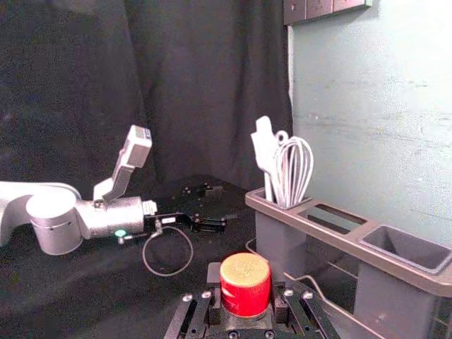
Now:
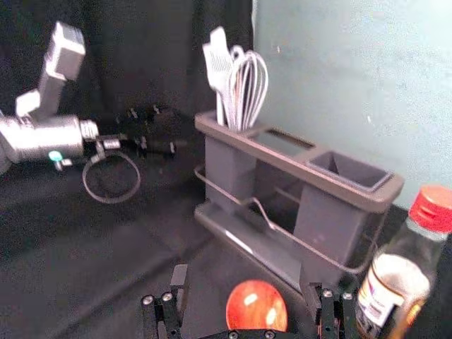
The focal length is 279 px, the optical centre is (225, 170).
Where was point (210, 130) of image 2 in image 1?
[260, 206]
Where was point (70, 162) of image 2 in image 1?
[130, 237]
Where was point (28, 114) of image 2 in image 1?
[102, 197]
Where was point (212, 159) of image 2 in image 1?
[262, 233]
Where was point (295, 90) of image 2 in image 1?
[337, 154]
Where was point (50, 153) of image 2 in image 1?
[117, 231]
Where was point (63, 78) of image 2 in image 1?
[133, 167]
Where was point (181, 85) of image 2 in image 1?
[226, 155]
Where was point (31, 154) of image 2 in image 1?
[101, 231]
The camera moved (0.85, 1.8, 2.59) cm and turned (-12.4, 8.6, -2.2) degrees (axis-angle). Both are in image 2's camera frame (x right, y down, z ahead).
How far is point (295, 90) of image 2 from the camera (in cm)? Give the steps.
Match in image 1: (337, 154)
Lens distortion: small
Corrected for the turn = (337, 154) rotated by (12.4, -8.6, 2.2) degrees = (295, 97)
Shift in y = 97 - 90 = 7 px, too small to triangulate
Estimated depth ~ 87.4 cm
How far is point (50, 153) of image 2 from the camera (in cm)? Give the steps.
Match in image 1: (117, 231)
Lens distortion: small
Corrected for the turn = (117, 231) rotated by (12.4, -8.6, 2.2) degrees = (67, 167)
Shift in x = 67 - 50 = 17 px
Pixels from centre = 67 - 225 = -158 px
Depth = (focal length * move right - pixels from centre * move ahead) / shift = (279 * 0.85 - (-158) * 2.59) / 17 = (237.15 - (-409.22)) / 17 = 646.37 / 17 = 38.0 cm
